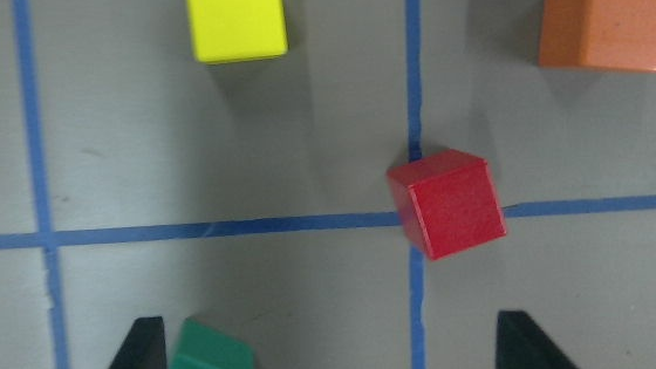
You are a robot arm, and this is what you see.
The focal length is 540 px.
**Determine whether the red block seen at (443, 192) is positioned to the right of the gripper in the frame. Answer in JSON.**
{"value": true}

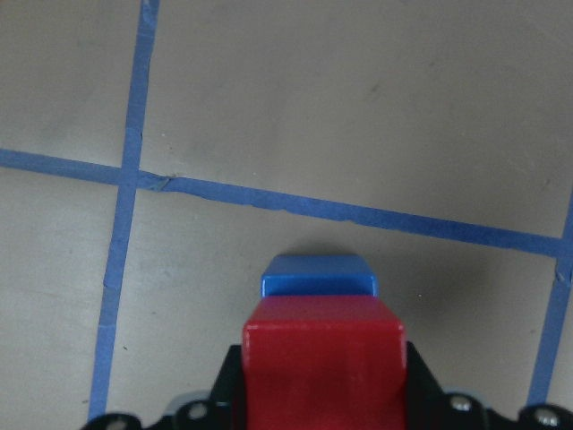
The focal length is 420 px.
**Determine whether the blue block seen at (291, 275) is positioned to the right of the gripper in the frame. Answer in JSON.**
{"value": false}

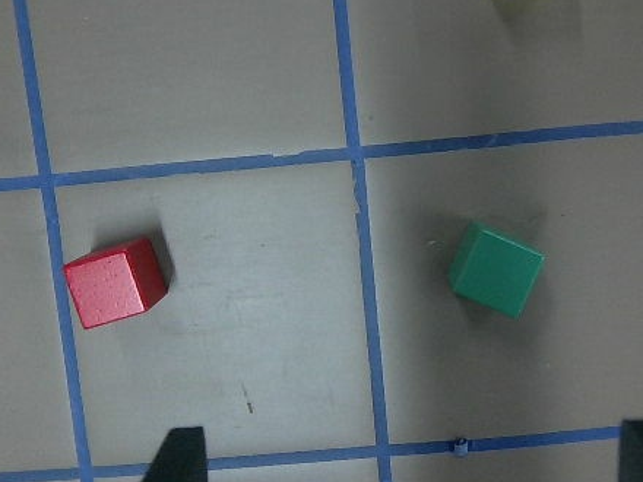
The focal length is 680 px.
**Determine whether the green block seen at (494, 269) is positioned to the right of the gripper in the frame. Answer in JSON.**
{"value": true}

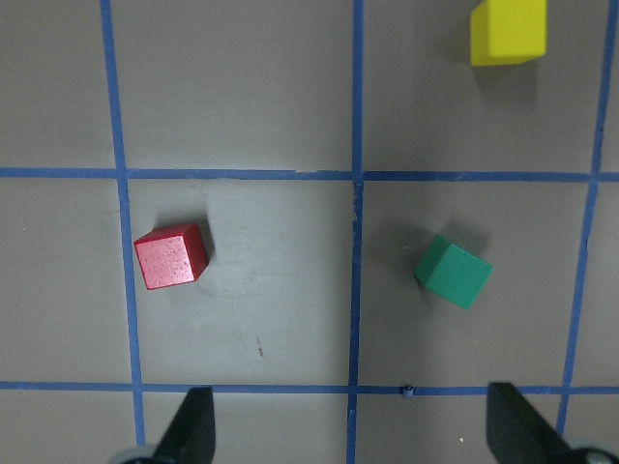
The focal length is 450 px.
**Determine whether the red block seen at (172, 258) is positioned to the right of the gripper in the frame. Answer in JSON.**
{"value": false}

